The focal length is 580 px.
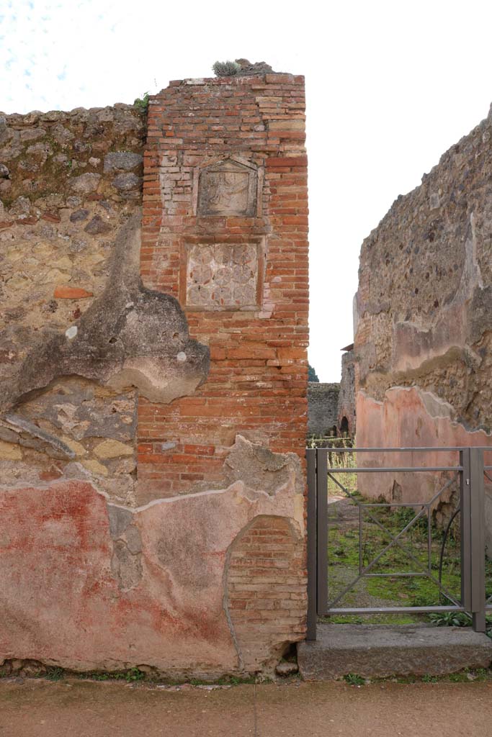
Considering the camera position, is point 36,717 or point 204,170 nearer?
point 36,717

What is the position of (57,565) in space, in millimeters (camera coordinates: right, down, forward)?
(-1122, 1175, 3438)

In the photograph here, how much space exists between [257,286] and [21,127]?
1892 millimetres

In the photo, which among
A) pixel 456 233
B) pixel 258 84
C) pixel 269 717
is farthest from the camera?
pixel 456 233

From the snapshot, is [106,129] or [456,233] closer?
[106,129]

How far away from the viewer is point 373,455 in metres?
8.73

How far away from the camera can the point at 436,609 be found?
3627 mm

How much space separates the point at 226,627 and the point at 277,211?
2.49 m

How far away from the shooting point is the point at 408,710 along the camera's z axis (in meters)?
3.04

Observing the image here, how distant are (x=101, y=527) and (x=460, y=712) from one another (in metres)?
2.20

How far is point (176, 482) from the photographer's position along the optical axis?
3.42m

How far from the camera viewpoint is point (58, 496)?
11.3 ft

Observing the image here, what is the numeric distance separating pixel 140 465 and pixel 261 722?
1.50 m

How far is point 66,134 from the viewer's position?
12.2 feet

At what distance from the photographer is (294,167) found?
11.6 ft

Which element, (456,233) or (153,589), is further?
(456,233)

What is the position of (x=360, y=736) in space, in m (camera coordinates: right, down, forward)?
(0.56, 1.79, 2.80)

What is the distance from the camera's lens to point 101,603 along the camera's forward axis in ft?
11.1

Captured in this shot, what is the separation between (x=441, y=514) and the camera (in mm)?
6410

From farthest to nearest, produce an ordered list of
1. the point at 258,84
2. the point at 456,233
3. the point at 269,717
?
the point at 456,233, the point at 258,84, the point at 269,717

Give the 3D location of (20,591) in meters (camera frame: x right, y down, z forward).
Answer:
(-1.35, 1.33, 3.44)

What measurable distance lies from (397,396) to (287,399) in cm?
454

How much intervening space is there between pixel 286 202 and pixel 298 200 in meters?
0.08
